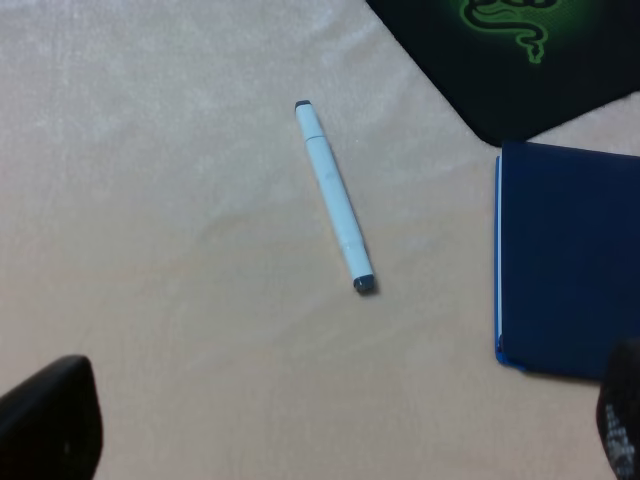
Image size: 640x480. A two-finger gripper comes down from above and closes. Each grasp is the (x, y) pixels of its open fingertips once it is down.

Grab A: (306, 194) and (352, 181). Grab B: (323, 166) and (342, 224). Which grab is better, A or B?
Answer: A

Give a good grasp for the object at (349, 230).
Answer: [[304, 195], [357, 183]]

